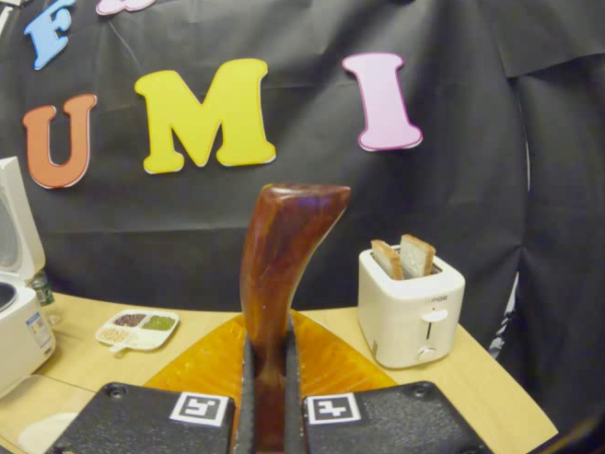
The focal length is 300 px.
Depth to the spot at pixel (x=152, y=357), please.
0.439 m

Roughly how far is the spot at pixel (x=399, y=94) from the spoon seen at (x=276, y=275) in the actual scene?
0.749 m

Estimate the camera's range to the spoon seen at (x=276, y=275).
0.097 m

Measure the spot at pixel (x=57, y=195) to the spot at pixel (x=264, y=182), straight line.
0.632 m

